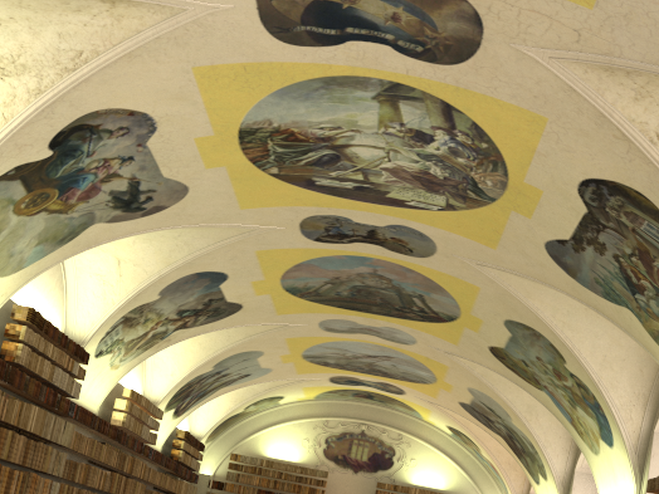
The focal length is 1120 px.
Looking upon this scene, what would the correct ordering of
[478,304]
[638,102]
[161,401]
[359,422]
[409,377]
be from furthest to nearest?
1. [359,422]
2. [409,377]
3. [161,401]
4. [478,304]
5. [638,102]

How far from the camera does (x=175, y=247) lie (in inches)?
801

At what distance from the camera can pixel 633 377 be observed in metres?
20.3

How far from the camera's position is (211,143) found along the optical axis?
51.8ft

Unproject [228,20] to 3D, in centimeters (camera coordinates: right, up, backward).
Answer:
(-112, 248, -1248)

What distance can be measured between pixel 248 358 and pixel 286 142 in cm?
1500

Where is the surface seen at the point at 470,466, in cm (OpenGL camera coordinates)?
(482, -750, -3784)

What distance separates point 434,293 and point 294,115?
27.0ft

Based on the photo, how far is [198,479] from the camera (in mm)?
35858

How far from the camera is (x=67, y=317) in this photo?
21451 mm

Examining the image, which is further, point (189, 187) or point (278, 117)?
point (189, 187)

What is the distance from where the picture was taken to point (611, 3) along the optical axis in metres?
10.5

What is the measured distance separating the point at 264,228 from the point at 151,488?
14446mm

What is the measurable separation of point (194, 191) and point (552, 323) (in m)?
6.97

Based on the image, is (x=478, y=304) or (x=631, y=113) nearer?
(x=631, y=113)

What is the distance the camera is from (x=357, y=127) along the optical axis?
1516 centimetres

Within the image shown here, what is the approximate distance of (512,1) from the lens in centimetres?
1116

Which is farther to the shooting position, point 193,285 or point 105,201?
point 193,285

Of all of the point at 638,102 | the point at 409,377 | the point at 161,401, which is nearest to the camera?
the point at 638,102

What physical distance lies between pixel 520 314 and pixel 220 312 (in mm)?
7153

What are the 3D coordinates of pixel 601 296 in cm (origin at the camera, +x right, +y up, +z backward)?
(409, -75, -1708)

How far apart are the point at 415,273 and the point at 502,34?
9939 millimetres

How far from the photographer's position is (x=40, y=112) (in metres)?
13.5
